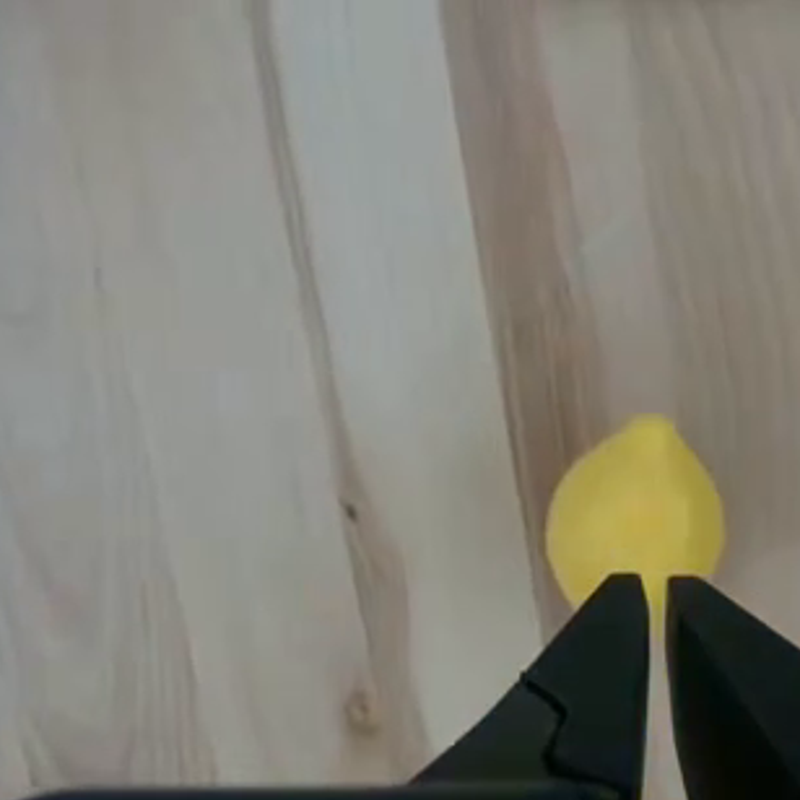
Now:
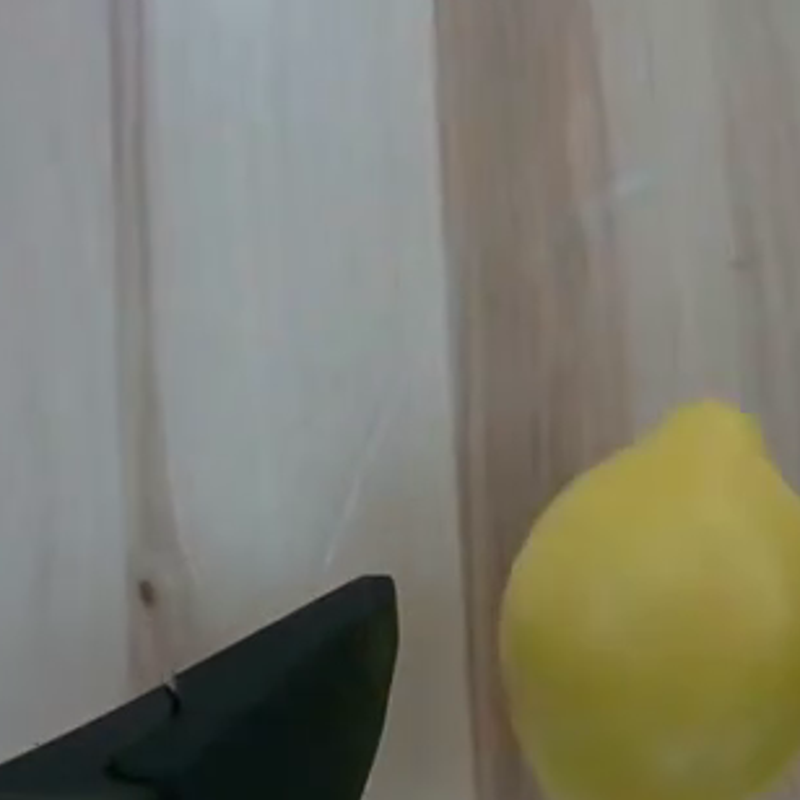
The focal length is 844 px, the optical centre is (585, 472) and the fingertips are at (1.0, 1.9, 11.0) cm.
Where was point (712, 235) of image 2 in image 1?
[648, 271]
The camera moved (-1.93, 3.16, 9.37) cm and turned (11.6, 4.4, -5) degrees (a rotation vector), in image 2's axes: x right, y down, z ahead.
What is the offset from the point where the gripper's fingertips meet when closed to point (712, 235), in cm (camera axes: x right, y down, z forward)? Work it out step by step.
Same point in image 1: (648, 271)
Lens distortion: small
With the camera's turn undone = (648, 271) rotated by (-11.6, -4.4, 5) degrees = (592, 449)
Disparity in y = 449 - 235 = 214 px
Pixels from centre = 449 - 472 = -23 px
Depth = (focal length × move down - pixels from centre × move ahead) / disparity = (844 × 3.16 - (-23) × 9.37) / 214 = (2667.04 - (-215.51)) / 214 = 2882.55 / 214 = 13.5 cm
Right of the camera = (x - centre x) × depth / focal length = (712 - 585) × 13.5 / 844 = 2.0 cm
Down from the camera = (y - centre y) × depth / focal length = (235 - 472) × 13.5 / 844 = -3.8 cm
From the fingertips = (right, down, depth) - fingertips = (2.0, -3.8, 13.5) - (1.0, 1.9, 11.0) = (1.0, -5.7, 2.5) cm
Would the fingertips close on that exact spot? no
